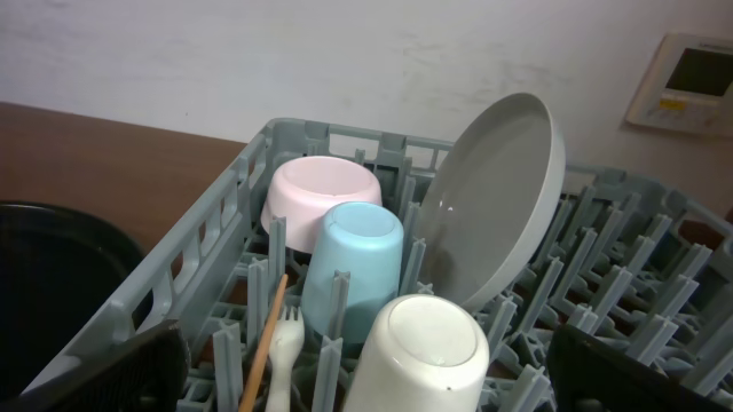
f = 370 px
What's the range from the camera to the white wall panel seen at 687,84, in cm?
51.2 cm

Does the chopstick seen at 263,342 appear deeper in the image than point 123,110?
no

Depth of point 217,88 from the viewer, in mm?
593 mm

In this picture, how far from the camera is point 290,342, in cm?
24.8 cm

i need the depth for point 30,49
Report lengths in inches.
23.3 in

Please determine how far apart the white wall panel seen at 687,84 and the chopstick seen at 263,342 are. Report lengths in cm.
63.7 cm

